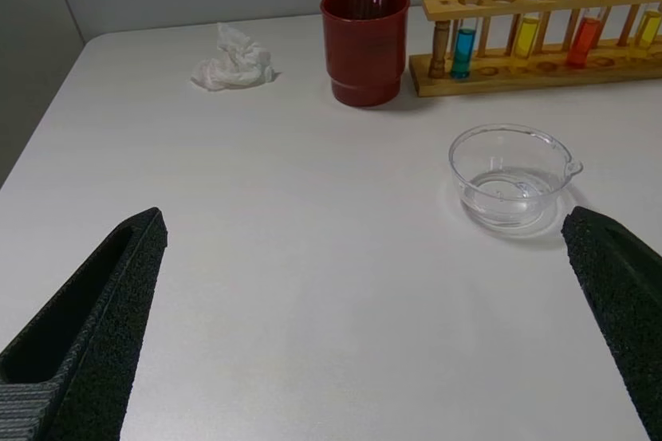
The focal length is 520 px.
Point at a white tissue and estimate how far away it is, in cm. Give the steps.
Pixel: (238, 70)
Opposite edges: (226, 88), (251, 40)
Size in the image = sqrt((251 - 226)^2 + (88 - 40)^2) = 54 px
True size: about 5.9 cm
Distance = focal length * true size / size in the image = 520 * 5.9 / 54 = 56.8 cm
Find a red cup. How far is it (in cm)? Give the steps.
Pixel: (365, 42)
Opposite edges: (325, 47), (404, 47)
Size in the image = 404 - 325 = 79 px
True size: about 7.3 cm
Distance = focal length * true size / size in the image = 520 * 7.3 / 79 = 48.1 cm
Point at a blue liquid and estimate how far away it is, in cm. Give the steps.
Pixel: (464, 37)
Opposite edges: (459, 78), (466, 27)
Size in the image = sqrt((466 - 459)^2 + (78 - 27)^2) = 51 px
True size: about 4.6 cm
Distance = focal length * true size / size in the image = 520 * 4.6 / 51 = 46.9 cm
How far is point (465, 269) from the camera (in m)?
0.355
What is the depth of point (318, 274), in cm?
36.2
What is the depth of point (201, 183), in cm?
44.1
